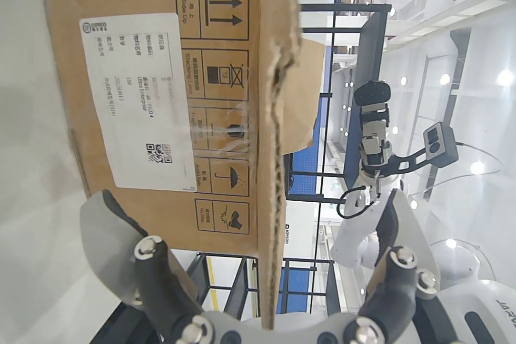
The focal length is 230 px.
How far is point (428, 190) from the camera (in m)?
5.097
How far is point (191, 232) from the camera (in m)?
0.212
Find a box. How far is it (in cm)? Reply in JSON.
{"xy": [176, 44], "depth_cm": 14.8}
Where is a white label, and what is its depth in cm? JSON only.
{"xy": [132, 54], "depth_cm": 15.2}
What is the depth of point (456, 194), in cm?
453.5
